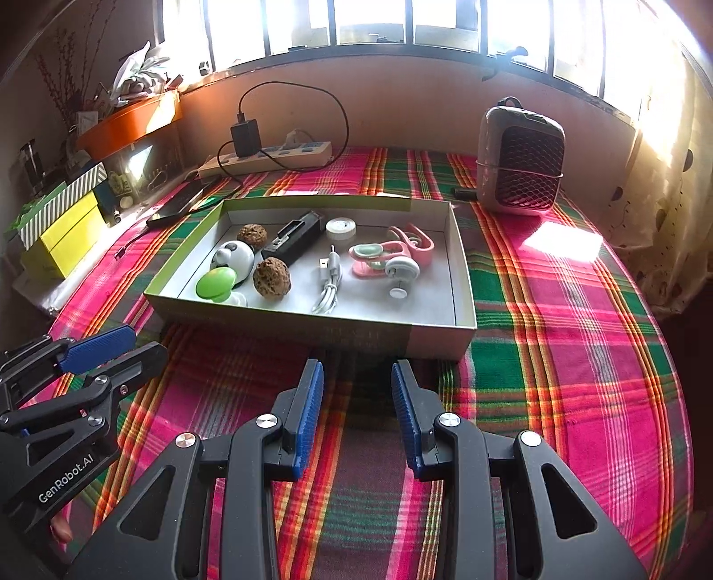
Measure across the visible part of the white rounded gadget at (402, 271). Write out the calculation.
Actual size ≈ 3.1 cm
Edges: (402, 256), (402, 299)
Size in the image = 299 - 256 = 43 px
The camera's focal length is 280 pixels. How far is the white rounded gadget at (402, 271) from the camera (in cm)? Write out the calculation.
Distance from the camera = focal length * actual size / size in the image = 280 * 3.1 / 43 = 20.2 cm
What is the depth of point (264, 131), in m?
0.484
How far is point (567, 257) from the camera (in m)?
0.237
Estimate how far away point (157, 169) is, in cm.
44.7
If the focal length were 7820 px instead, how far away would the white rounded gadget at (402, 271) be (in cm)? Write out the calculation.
Distance from the camera = focal length * actual size / size in the image = 7820 * 3.1 / 43 = 563.8 cm
